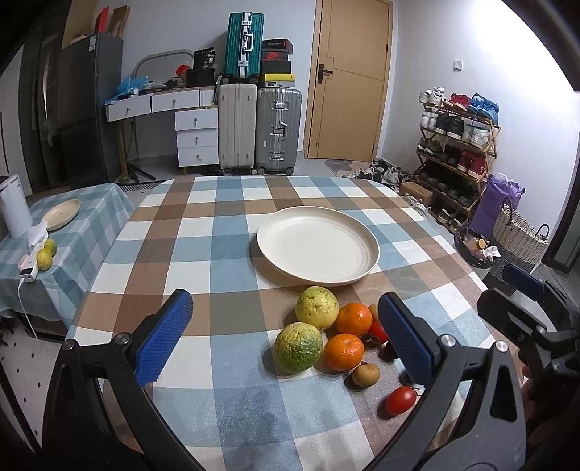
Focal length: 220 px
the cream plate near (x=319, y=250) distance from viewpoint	36.4 centimeters
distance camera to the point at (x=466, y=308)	25.8 centimeters
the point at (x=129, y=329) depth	20.5 centimeters
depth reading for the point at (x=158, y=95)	130.0 centimeters
